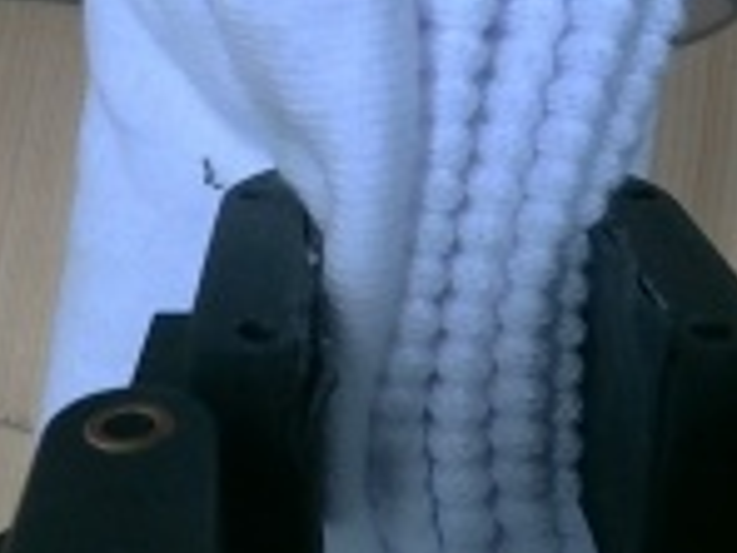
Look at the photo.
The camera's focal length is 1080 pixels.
Can you estimate how far point (629, 326) is from point (22, 415)? [centimetres]
~22.8 centimeters

What depth would a depth sensor at the camera report for point (465, 485)? [centimetres]
It's about 8.9 centimeters away.

What's the camera's distance to point (246, 311)? [centimetres]
7.9 centimeters, roughly.

how far away is point (27, 371) from the camera in this shot
[centimetres]
27.9 centimeters or so.

Tell me the distance from the viewpoint to point (22, 415). [centimetres]
28.2 centimeters, roughly.

Which sits in front relative to the camera, point (629, 326) or point (77, 62)?
Point (629, 326) sits closer.

